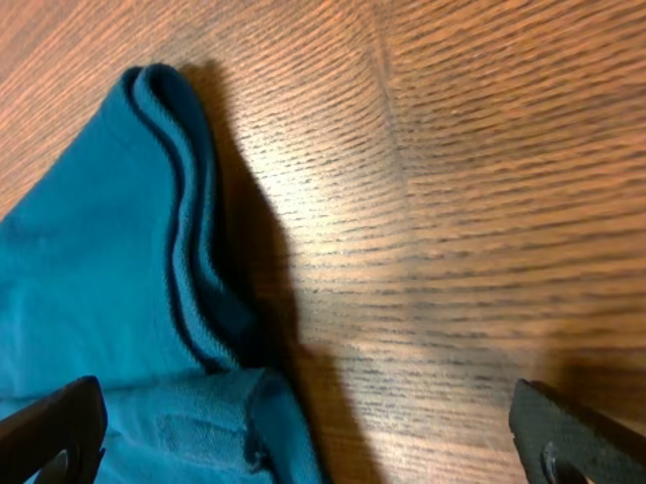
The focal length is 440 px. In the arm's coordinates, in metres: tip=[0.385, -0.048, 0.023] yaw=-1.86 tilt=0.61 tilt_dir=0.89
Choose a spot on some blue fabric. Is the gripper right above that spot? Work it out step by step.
Blue fabric: at (89, 295)
Going straight down, the gripper lands at: (384, 342)
Offset right in the picture ≈ -0.140 m
Offset up in the picture ≈ -0.010 m (measured parallel to the ground, though from here the point appears above the landing spot)
Picture right, in the arm's axes = (cos(yaw), sin(yaw)) = (cos(-1.86), sin(-1.86)) = (-0.285, -0.958)
Picture up, in the arm's axes = (-sin(yaw), cos(yaw)) = (0.958, -0.285)
Move = offset right × picture right + offset up × picture up = -0.140 × (-0.285, -0.958) + (-0.010) × (0.958, -0.285) = (0.030, 0.137) m
New position = tip + move = (0.385, -0.048) + (0.030, 0.137) = (0.415, 0.089) m
Distance to move = √(0.030² + 0.137²) = 0.140 m
Lined up (within 0.02 m)? 0.140 ≥ 0.02, so no
